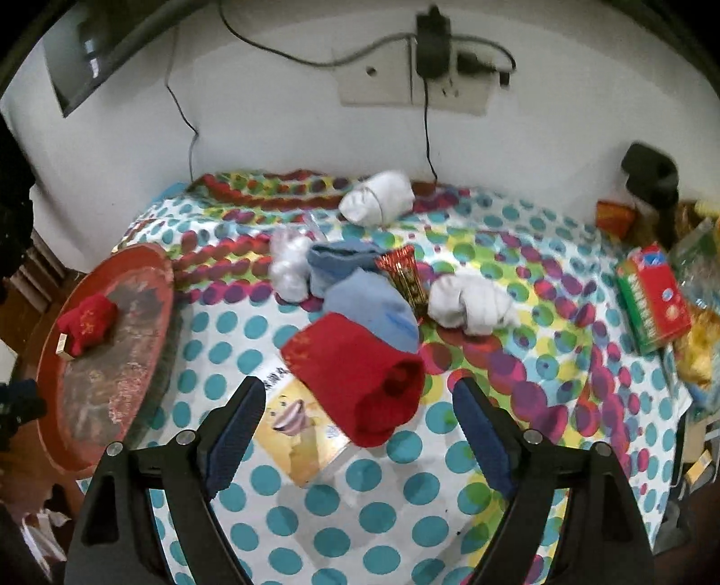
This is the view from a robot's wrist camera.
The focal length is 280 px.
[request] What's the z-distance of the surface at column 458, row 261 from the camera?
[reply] I'd estimate 26 centimeters.
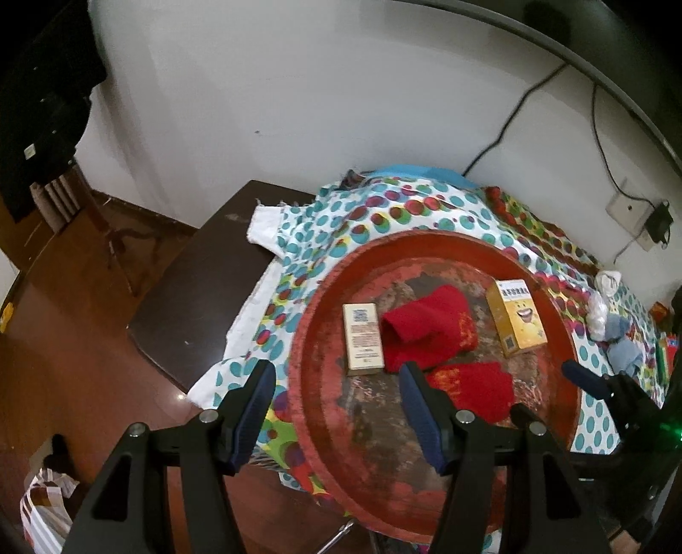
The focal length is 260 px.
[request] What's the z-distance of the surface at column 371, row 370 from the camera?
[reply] I'd estimate 22 centimeters.
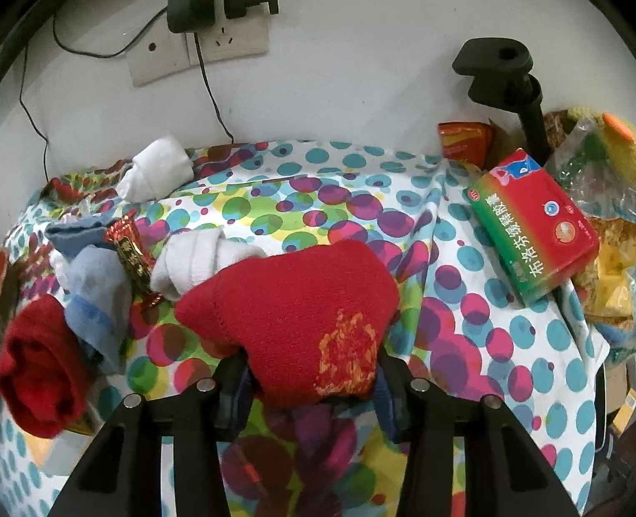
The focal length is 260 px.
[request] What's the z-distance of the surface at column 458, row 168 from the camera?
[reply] I'd estimate 25 centimeters.
